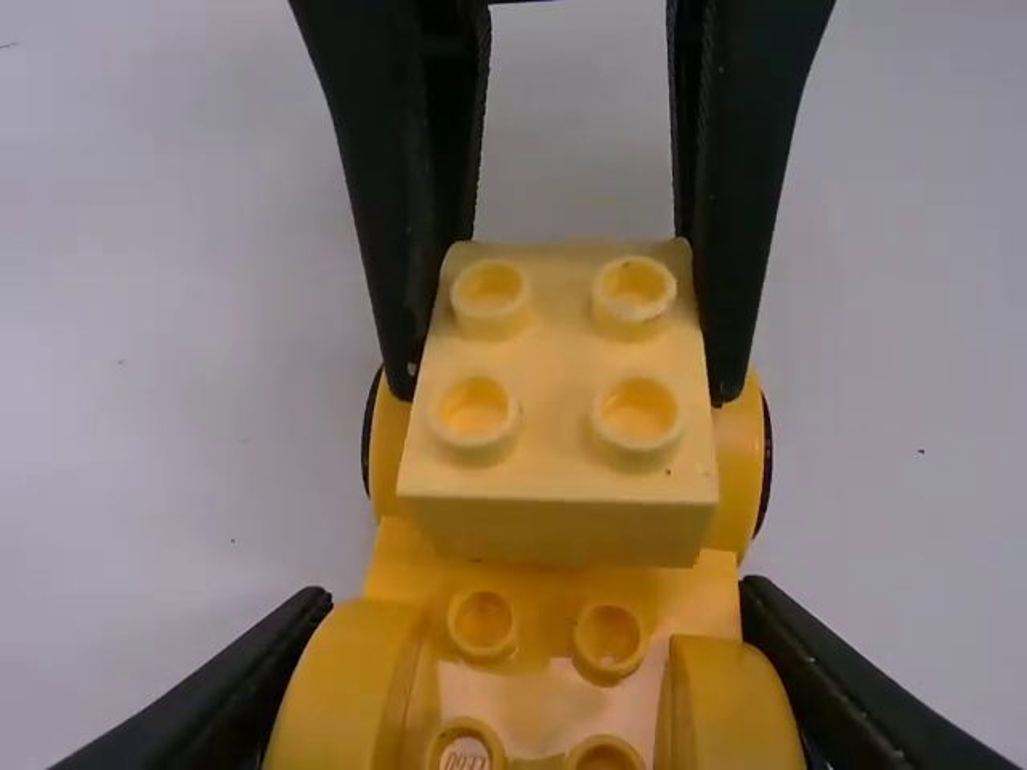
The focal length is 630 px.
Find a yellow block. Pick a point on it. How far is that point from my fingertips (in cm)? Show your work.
Where the fingertips would meet: pixel (530, 618), depth ≈ 9.5 cm
Yellow block: pixel (557, 449), depth ≈ 7.0 cm
Ahead = object depth − fingertip depth = 7.0 − 9.5 = -2.5 cm
Right of the fingertips ≈ 0.3 cm
Down from the fingertips ≈ -2.8 cm
Distance = √(ahead² + right² + down²) = √((-2.5)² + 0.3² + (-2.8)²) = 3.8 cm
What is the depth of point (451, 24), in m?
0.099
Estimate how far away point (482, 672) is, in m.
0.078
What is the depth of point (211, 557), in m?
0.108
